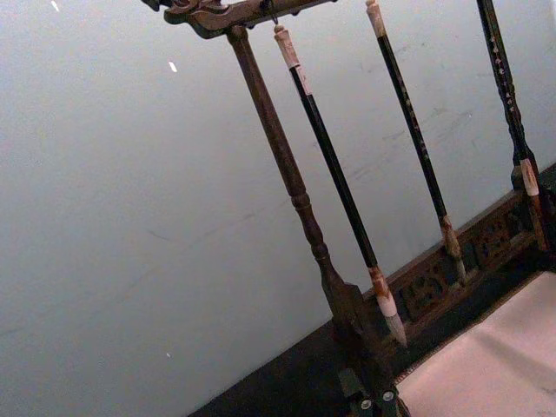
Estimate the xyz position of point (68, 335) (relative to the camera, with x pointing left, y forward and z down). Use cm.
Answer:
(21.8, 35.0, 13.7)

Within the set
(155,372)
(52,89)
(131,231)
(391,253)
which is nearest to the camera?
(52,89)

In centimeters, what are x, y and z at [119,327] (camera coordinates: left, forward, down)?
(17.2, 36.6, 13.4)

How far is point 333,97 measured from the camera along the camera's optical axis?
0.403 m

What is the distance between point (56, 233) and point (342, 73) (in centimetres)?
35.2

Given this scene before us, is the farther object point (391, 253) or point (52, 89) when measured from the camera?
point (391, 253)

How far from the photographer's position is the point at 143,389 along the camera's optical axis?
1.267 feet

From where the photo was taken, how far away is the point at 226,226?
0.387 metres

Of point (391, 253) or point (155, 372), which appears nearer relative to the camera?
point (155, 372)

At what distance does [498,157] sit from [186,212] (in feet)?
1.493

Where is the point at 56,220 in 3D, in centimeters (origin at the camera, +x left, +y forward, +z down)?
(21.6, 32.8, 1.6)

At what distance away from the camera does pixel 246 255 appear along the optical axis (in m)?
0.401

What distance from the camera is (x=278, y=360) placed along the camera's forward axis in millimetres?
335

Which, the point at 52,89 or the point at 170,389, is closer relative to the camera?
the point at 52,89

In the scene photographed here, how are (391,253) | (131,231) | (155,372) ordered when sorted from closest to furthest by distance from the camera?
1. (131,231)
2. (155,372)
3. (391,253)

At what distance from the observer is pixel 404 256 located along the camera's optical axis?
476 mm

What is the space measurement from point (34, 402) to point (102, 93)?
323mm

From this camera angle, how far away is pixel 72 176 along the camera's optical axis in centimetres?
32.6

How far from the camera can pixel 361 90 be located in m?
0.415

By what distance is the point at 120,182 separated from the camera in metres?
0.342

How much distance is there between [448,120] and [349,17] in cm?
19.6

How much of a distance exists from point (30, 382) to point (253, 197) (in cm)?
29.6

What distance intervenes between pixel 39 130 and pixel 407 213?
0.432m
